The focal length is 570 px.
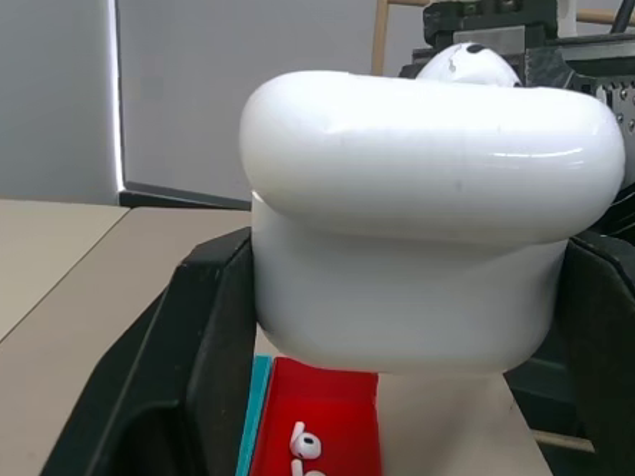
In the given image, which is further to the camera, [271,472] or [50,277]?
[50,277]

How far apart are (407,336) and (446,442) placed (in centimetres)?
28.8

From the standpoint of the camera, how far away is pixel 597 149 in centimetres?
6.9

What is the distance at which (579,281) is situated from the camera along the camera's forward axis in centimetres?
8.5

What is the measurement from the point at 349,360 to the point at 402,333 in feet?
0.033

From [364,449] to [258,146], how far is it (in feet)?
0.985

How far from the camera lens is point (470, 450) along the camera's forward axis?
0.342 meters

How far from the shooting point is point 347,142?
0.070 m

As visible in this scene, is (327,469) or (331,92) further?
(327,469)

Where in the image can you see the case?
(426, 230)

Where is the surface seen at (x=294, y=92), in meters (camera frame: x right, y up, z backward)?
(-0.003, 0.019, -0.074)

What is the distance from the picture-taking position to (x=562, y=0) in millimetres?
152

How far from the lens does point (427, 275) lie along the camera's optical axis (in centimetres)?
8.6

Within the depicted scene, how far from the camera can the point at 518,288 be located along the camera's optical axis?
8.6 cm

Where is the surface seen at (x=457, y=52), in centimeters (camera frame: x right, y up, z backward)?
(2.6, 3.4, -10.1)

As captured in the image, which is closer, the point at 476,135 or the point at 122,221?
the point at 476,135

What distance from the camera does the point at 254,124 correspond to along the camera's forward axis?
0.075m

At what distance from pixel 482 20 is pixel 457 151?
0.325 ft
